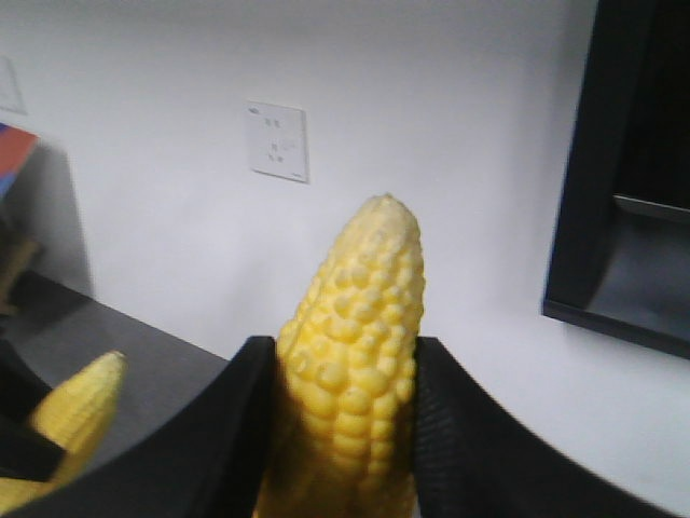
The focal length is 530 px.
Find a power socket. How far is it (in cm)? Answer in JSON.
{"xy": [276, 135], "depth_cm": 65.3}
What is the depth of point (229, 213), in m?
0.758
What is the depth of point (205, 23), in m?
0.640
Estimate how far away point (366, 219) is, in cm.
11.2
